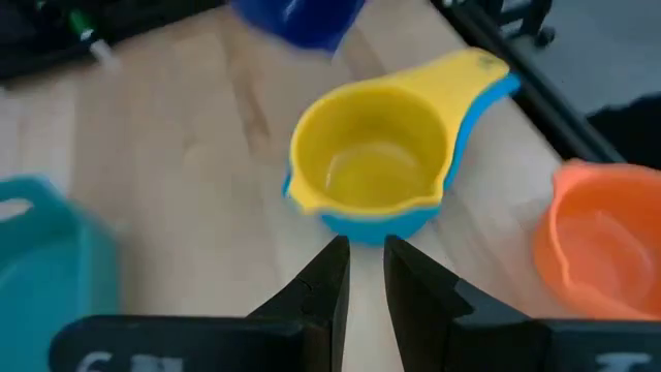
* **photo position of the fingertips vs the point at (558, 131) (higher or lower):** lower
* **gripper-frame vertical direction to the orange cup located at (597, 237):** down
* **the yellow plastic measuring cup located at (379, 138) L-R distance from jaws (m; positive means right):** 0.019
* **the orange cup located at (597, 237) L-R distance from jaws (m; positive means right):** 0.132
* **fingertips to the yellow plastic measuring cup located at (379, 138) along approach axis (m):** 0.116
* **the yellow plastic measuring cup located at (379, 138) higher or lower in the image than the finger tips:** higher
